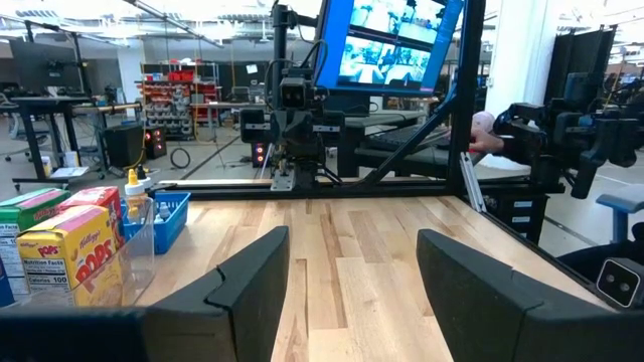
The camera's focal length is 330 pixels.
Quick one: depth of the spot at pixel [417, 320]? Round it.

Roughly 31 cm.

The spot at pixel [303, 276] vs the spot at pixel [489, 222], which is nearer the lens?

The spot at pixel [303, 276].

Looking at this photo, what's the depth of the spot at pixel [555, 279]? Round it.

Roughly 37 cm.

